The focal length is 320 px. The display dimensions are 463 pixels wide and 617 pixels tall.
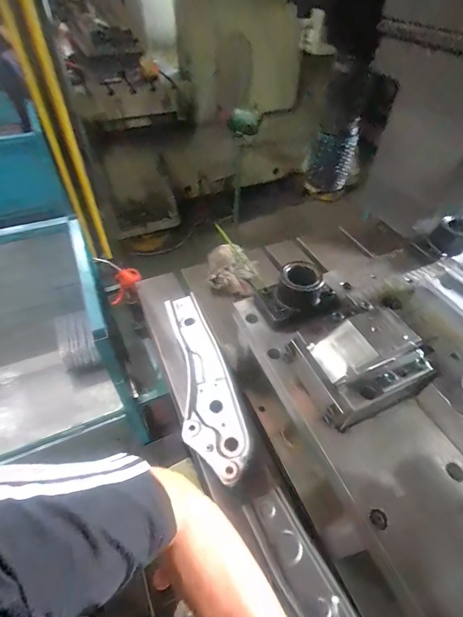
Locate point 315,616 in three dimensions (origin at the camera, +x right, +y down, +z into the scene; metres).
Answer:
(0.118, 0.433, 0.455)

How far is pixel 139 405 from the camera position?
3.805 ft

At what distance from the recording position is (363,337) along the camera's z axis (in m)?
0.404

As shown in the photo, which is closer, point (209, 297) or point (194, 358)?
point (194, 358)

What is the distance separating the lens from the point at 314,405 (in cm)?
44.9

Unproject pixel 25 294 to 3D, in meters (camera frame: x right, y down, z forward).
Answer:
(-0.841, -0.057, 1.316)

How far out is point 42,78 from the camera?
466mm

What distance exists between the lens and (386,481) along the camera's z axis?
0.412 meters

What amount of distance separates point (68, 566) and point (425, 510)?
39.4cm

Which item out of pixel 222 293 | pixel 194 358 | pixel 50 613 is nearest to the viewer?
pixel 50 613

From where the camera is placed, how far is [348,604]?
45.3cm

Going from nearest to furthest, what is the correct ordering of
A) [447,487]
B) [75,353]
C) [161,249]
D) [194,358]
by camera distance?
[447,487]
[194,358]
[75,353]
[161,249]

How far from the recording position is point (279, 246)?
1077 millimetres

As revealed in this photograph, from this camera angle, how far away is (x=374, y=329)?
0.414 m

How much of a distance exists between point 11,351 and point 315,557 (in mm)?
1428

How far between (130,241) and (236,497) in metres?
2.127

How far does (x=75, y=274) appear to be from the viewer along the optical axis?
134.3 centimetres

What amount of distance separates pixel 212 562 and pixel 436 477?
11.39 inches

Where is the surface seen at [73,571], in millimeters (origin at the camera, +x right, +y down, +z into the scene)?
(-101, 168, 206)

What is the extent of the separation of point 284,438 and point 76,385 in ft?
2.871

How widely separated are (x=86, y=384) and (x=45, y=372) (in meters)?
0.167

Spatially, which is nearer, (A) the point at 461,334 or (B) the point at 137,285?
(A) the point at 461,334

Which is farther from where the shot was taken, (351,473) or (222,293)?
(222,293)
